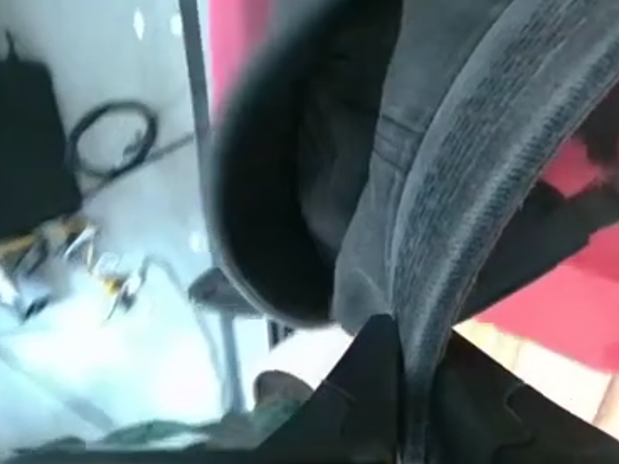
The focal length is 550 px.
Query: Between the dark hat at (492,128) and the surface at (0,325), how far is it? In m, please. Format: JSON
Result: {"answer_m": 3.77}
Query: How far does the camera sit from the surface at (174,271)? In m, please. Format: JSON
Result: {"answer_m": 2.08}
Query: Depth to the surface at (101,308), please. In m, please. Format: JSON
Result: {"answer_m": 2.54}
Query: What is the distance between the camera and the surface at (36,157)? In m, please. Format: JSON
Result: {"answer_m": 2.06}
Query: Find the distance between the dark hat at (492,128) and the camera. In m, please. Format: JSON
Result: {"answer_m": 0.08}
